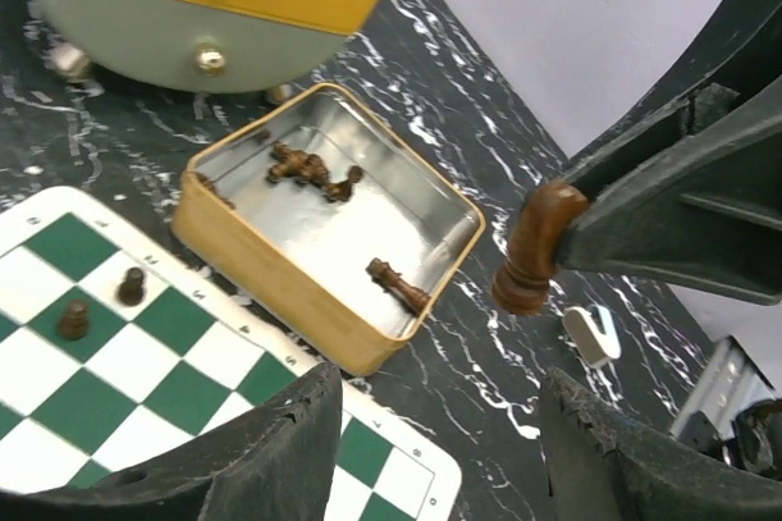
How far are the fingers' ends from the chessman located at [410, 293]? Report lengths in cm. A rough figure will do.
30 cm
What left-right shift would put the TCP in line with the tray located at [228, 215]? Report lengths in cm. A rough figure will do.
left by 13 cm
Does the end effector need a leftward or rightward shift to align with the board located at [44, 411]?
left
